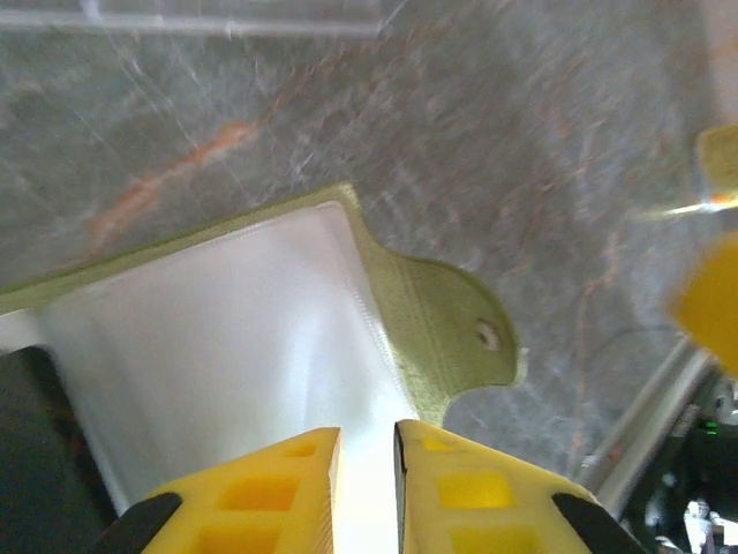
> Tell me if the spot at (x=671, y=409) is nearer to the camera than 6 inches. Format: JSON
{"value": false}
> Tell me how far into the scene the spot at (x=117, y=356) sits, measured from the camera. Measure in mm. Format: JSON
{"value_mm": 105}
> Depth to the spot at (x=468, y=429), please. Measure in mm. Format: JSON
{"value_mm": 179}
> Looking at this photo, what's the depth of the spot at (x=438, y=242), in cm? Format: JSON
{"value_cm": 17.7}
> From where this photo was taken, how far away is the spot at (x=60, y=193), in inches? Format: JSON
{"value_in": 4.0}
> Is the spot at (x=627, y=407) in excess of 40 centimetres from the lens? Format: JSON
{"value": false}
